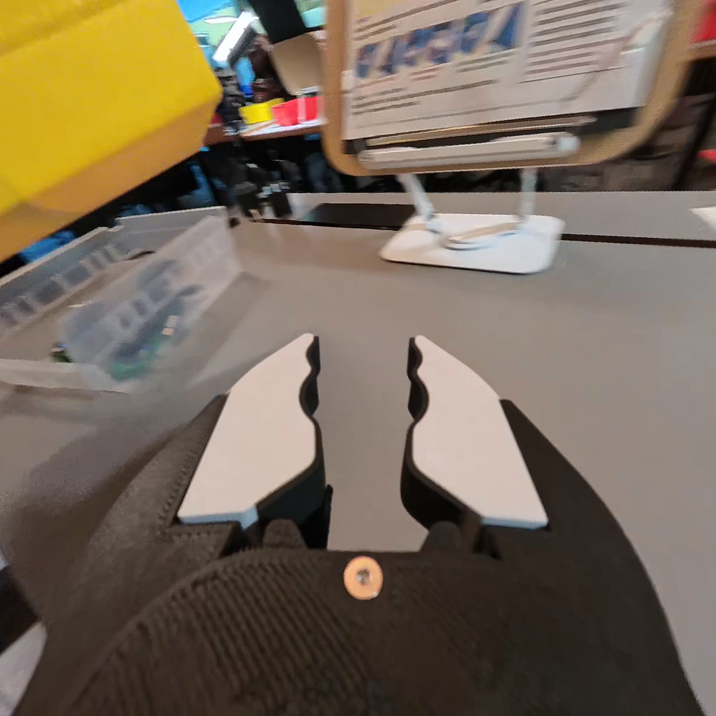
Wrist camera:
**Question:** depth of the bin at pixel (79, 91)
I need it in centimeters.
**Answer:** 18.0

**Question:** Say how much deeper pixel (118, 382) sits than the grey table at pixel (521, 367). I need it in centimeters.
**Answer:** 8.5

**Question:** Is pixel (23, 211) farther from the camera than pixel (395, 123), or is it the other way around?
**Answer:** pixel (395, 123)

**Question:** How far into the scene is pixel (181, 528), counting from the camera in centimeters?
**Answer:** 6.2

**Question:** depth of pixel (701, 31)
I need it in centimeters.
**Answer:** 102.8

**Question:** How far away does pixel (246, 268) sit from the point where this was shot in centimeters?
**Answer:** 55.2

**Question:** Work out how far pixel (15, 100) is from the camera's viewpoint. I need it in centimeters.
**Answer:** 17.0

